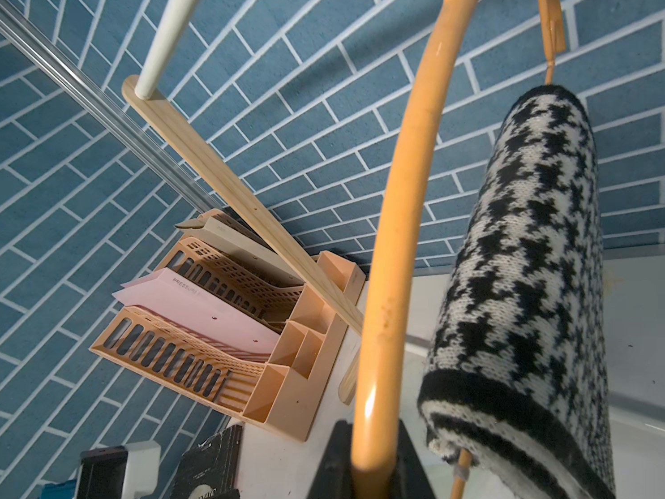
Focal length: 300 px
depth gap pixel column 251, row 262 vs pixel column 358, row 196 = 4.1 inches
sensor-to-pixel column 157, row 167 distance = 27.5 inches
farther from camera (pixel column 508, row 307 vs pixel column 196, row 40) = pixel column 196, row 40
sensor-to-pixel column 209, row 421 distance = 28.2 inches
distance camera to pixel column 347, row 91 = 15.9 inches
